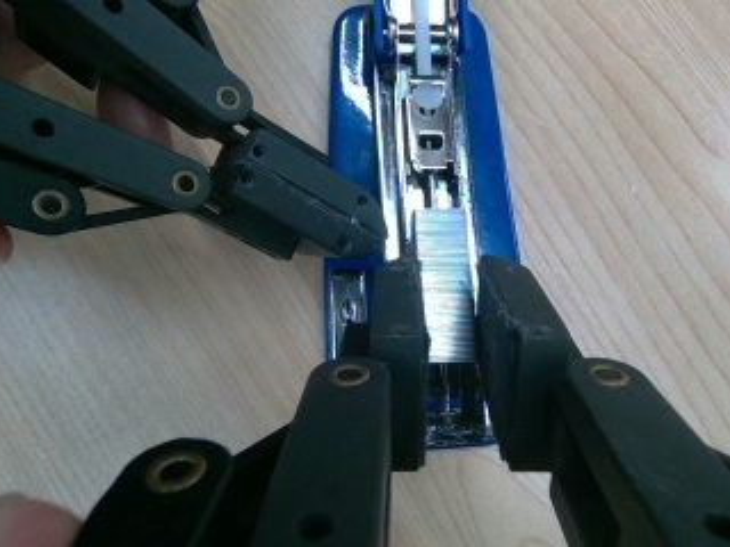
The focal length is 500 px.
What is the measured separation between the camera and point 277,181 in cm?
10.6

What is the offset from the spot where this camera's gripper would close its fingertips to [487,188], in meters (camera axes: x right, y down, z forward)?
(0.017, -0.031, 0.031)

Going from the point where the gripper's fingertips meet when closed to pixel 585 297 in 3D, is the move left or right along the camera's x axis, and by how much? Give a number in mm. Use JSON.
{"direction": "right", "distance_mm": 50}

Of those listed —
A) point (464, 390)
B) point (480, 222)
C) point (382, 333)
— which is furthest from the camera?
point (480, 222)

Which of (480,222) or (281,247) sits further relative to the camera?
(480,222)

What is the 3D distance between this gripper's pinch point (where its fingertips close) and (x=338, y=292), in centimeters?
2.9

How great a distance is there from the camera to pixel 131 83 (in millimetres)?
105

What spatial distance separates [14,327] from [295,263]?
0.079m

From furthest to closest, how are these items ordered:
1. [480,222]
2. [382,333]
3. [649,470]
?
[480,222], [382,333], [649,470]

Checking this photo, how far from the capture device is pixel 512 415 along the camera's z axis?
0.240 feet

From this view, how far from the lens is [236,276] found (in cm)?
15.0

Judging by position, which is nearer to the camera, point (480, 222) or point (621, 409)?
point (621, 409)

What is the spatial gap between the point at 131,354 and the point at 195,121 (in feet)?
0.244

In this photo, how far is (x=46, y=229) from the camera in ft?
0.284

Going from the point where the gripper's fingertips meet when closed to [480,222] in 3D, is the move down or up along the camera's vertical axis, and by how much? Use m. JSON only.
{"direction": "up", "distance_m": 0.021}

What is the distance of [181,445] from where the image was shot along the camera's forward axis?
0.063 metres

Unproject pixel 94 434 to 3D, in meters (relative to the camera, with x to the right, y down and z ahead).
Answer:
(-0.074, 0.044, 0.143)

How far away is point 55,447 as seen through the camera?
0.467ft

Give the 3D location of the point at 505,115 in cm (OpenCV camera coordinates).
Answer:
(4.6, -5.2, 16.0)

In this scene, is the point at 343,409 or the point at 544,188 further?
the point at 544,188

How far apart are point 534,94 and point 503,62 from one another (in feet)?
0.050

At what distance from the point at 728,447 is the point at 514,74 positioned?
5.42 inches

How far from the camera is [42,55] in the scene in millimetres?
123

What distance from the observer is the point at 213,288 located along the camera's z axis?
150 mm

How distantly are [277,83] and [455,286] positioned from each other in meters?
0.102

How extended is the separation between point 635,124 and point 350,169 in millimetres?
99

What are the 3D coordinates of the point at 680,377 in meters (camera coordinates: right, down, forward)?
(0.099, 0.033, 0.146)
